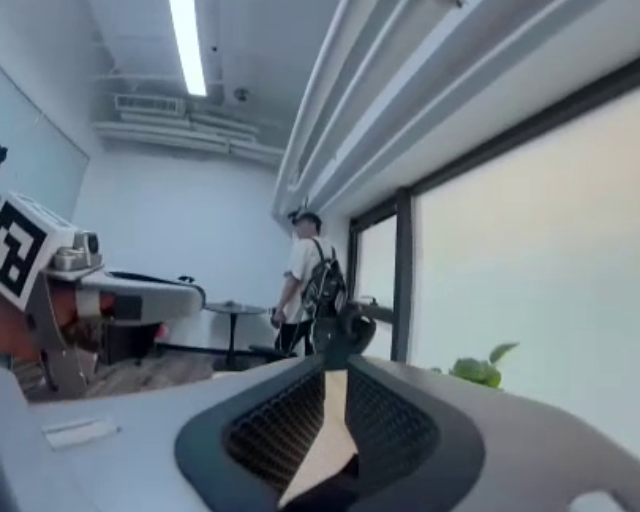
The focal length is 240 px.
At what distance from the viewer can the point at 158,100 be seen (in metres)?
2.366

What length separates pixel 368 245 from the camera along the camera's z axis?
2.156 meters

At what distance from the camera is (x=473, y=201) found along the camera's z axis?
3.507ft

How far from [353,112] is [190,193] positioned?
2710mm

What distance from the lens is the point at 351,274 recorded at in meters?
2.384

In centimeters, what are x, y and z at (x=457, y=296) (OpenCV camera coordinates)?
(71.9, 22.1, 113.1)

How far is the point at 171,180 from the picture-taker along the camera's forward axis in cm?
297.7

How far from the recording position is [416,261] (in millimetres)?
1495

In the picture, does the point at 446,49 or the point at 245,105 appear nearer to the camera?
the point at 446,49

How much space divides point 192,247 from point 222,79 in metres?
2.091

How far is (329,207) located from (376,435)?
2.332 meters

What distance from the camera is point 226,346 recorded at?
297.5 centimetres

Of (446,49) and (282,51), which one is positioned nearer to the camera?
(446,49)

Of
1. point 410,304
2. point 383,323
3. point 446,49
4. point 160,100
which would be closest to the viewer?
point 446,49

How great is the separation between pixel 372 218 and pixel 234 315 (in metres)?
1.917

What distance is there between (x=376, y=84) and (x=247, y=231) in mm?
2599

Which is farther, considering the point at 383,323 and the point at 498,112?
the point at 383,323

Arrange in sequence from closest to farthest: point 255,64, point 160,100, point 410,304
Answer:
point 410,304 < point 255,64 < point 160,100

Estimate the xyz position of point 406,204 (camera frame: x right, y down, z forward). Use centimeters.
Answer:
(59.9, -35.4, 155.2)

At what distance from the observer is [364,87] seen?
0.963m

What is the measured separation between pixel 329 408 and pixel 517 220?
1026 mm

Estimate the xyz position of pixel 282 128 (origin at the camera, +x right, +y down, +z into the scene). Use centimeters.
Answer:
(-55.1, -176.0, 305.0)

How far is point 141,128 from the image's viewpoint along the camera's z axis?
2.487m
